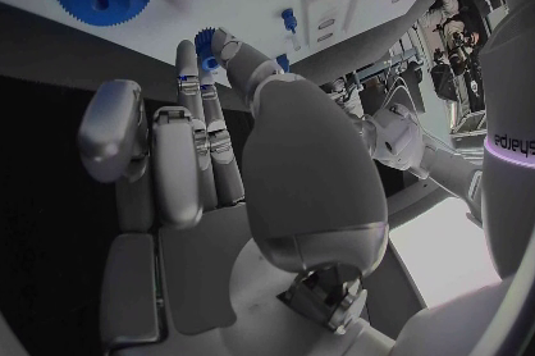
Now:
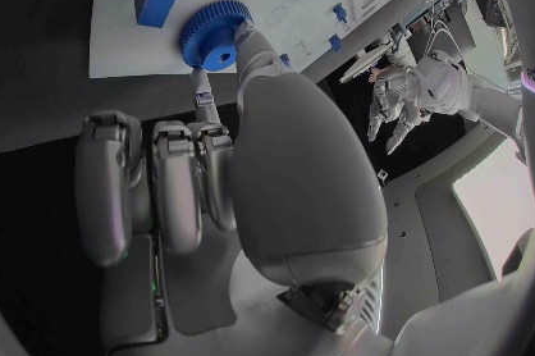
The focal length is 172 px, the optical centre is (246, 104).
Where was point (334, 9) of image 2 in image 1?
[283, 14]
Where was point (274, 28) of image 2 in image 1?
[195, 5]
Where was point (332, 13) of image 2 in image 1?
[280, 19]
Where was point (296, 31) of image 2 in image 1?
[229, 24]
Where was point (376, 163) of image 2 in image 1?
hidden
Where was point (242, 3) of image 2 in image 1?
out of view
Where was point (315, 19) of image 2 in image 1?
[256, 17]
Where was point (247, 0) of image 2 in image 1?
out of view
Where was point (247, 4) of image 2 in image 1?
out of view
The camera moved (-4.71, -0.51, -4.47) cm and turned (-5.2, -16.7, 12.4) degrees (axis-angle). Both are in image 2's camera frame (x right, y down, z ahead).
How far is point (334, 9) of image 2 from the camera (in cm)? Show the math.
Match in image 1: (283, 14)
Lens distortion: too large to triangulate
Depth ≈ 18.9 cm
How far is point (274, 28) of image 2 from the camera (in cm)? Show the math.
Match in image 1: (195, 5)
Lens distortion: too large to triangulate
Depth ≈ 17.3 cm
